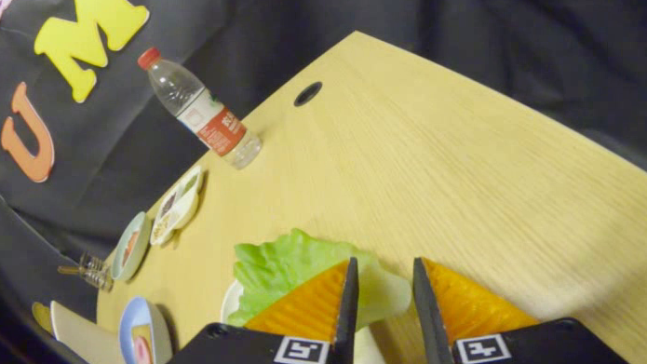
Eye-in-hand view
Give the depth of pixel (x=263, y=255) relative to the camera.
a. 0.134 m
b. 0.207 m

b.

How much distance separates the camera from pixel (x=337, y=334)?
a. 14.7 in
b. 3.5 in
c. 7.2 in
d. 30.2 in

b.

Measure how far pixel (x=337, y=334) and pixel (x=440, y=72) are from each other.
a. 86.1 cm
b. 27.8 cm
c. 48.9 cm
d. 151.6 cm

b.

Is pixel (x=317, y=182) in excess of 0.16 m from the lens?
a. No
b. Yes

b.

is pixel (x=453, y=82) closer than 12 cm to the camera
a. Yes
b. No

b.

